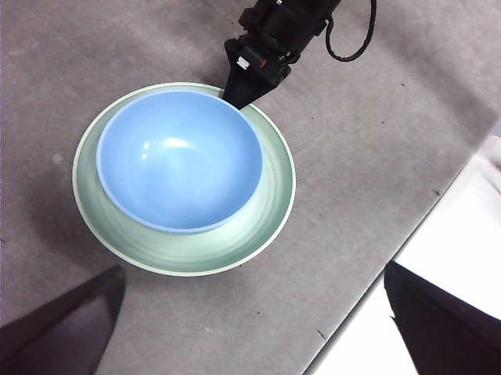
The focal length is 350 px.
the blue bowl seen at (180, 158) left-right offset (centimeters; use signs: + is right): -7.6
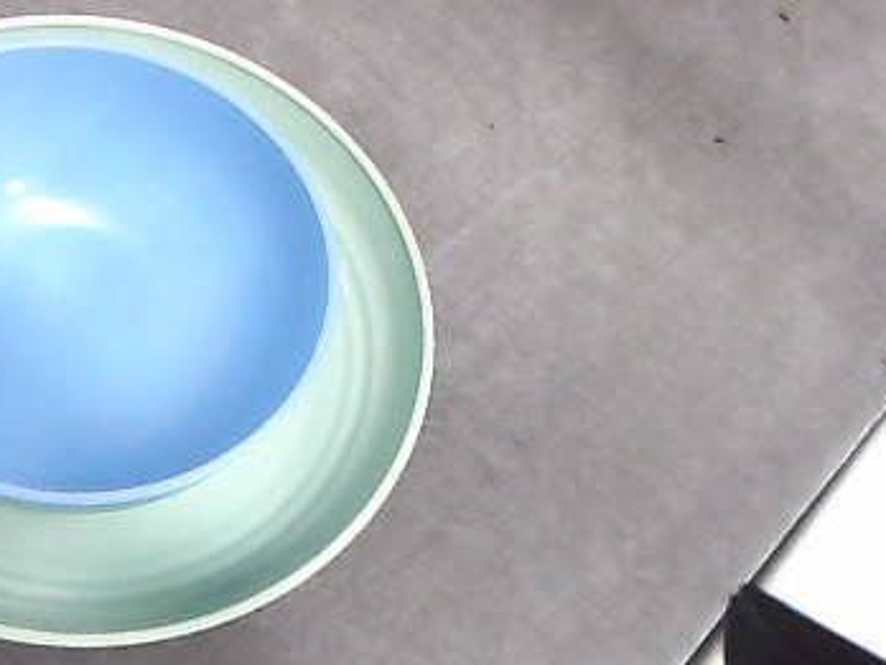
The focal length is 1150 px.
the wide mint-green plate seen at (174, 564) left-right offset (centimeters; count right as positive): -3.6
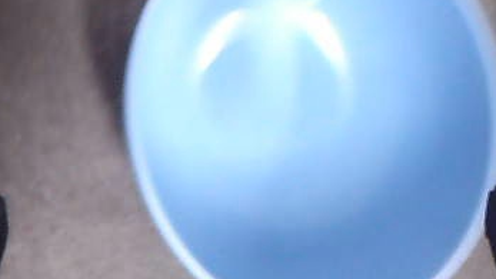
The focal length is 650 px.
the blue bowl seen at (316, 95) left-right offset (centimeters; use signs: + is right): 2.6
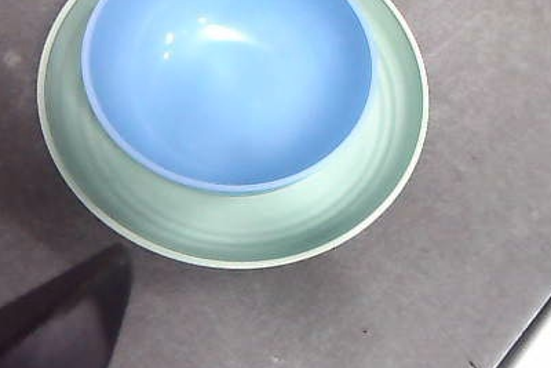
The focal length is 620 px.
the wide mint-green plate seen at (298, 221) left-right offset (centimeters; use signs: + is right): -3.2
